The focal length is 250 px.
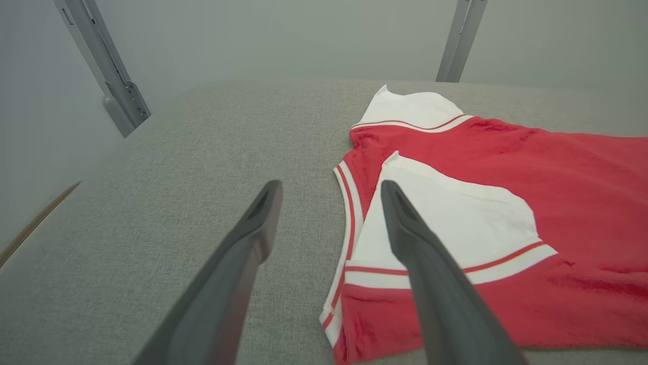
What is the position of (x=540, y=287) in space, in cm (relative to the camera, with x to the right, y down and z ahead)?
(15.1, 7.9, 16.5)

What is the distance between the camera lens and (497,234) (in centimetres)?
19.7

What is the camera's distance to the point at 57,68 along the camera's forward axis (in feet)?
1.73

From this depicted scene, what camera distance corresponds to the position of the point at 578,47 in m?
0.65

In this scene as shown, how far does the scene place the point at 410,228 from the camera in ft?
0.26

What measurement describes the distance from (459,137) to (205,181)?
286mm

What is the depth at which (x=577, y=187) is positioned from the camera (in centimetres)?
23.3

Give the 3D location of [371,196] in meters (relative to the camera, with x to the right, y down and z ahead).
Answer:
(0.044, 0.020, 0.227)

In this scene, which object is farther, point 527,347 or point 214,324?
point 527,347

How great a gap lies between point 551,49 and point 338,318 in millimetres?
921

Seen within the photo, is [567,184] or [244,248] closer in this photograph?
[244,248]

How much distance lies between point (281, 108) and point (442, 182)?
23.6cm

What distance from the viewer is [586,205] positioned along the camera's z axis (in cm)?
22.0

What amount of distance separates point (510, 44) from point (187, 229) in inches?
34.66

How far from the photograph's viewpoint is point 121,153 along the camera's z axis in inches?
12.24

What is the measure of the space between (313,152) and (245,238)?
21.1 centimetres

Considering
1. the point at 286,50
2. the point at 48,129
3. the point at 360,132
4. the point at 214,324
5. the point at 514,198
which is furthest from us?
the point at 286,50

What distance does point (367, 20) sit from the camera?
643mm

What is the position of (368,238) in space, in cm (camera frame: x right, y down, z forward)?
(3.6, 5.0, 19.4)

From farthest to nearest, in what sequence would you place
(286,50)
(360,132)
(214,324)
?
(286,50) > (360,132) > (214,324)

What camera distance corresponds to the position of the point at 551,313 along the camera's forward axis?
15.5 cm

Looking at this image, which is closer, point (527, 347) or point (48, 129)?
point (527, 347)

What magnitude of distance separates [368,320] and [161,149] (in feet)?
0.97
